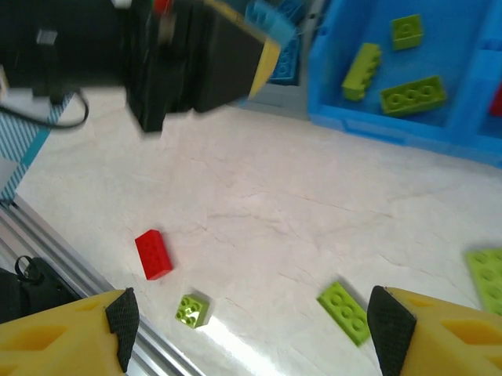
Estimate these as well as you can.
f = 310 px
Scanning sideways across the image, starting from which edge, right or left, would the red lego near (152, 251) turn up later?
right

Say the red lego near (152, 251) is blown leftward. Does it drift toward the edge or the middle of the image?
the edge

